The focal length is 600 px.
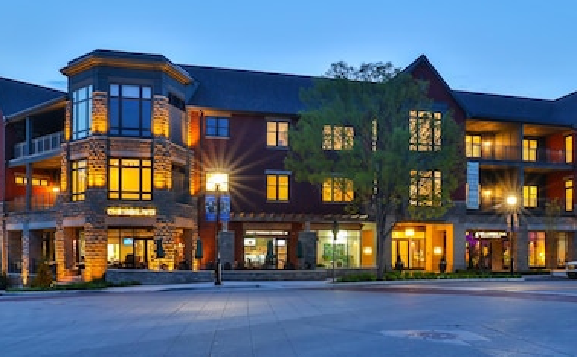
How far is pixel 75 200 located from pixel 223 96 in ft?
38.1

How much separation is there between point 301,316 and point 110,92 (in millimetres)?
25326

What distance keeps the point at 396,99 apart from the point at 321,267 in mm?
13496

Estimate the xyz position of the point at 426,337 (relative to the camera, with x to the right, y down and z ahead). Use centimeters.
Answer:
(286, 331, 1211)

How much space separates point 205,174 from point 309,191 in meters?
7.06

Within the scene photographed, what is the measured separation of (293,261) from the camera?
4120 cm

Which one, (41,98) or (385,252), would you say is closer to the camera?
(385,252)

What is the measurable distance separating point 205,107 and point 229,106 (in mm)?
1619

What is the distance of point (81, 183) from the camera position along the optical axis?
3807cm

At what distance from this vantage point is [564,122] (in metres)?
44.9

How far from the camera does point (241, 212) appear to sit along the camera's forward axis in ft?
133

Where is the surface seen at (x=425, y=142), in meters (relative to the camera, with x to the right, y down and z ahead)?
(7.80, -2.06, 33.93)

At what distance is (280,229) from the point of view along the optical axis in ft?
136

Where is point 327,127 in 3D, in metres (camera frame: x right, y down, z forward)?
(2.44, -3.14, 37.41)

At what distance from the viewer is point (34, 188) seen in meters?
46.2

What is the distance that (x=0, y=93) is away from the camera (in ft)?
158

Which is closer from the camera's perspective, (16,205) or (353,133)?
(353,133)

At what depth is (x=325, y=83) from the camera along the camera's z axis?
1342 inches

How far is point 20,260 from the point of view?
44.8m

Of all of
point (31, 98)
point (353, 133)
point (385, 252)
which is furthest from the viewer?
point (31, 98)

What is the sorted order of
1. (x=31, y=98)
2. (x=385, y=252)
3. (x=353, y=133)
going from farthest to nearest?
(x=31, y=98) → (x=385, y=252) → (x=353, y=133)

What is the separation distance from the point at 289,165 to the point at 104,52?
12.6 metres

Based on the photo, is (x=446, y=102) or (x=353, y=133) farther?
(x=446, y=102)
